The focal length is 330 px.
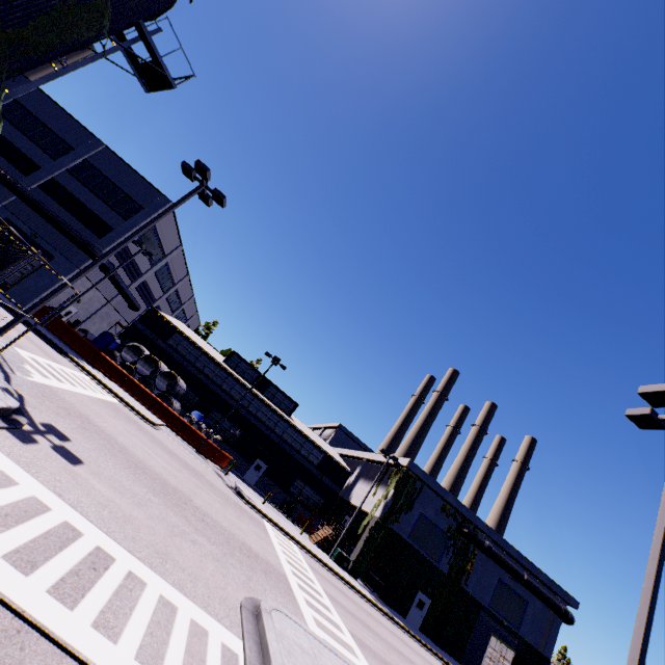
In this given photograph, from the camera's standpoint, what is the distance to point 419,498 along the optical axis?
103 feet

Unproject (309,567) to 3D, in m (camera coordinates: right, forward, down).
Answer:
(-1.32, 18.77, 13.28)

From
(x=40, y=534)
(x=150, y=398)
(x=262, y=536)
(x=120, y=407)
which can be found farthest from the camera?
(x=150, y=398)

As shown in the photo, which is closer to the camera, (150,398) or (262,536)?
(262,536)

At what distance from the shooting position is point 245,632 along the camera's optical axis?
266 inches

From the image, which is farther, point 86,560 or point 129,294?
point 129,294

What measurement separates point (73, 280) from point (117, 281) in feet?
71.3

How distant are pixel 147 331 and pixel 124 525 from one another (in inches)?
1335

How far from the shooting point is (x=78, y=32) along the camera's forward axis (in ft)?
30.8

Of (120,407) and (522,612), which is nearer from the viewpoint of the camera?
(120,407)

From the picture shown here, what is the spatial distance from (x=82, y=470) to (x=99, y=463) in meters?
1.30

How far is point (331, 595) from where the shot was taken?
16.5 meters

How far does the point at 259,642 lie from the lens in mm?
6781

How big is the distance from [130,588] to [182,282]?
45.8 meters

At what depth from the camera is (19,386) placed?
33.4 feet

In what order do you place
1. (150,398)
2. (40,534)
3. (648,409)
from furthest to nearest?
(150,398), (648,409), (40,534)

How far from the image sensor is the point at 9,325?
1136 cm

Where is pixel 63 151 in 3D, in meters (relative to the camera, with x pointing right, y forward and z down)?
(-24.45, 30.27, -16.50)

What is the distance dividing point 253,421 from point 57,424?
28.7m

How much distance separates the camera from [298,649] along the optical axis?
7.28 metres

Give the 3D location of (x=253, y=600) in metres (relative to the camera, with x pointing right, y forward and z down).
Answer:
(-2.04, 8.52, 6.85)

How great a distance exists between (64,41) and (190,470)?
18.6 metres

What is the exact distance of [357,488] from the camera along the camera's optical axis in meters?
37.9
